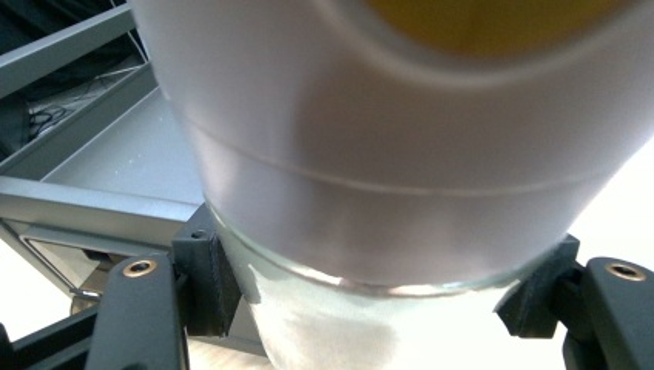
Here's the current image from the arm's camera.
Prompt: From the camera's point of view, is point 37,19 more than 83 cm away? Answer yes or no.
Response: yes

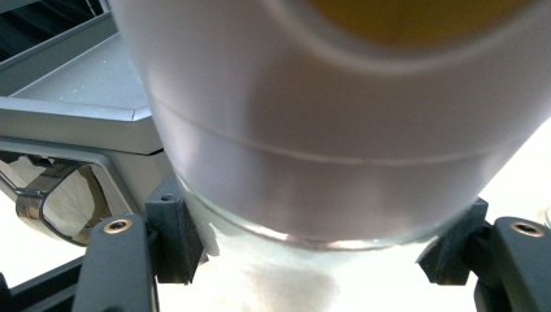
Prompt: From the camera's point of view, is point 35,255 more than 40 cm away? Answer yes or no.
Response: no

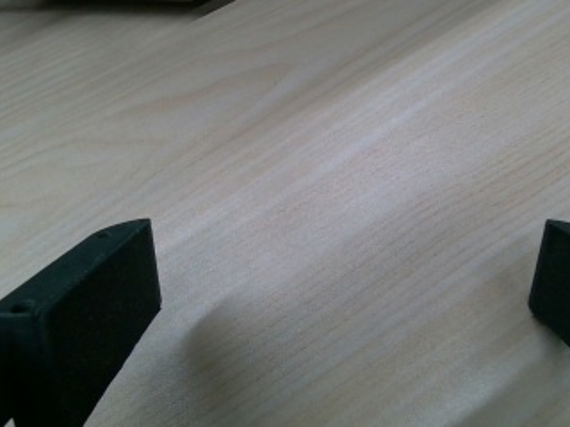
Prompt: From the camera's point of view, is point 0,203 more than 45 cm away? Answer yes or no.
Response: no

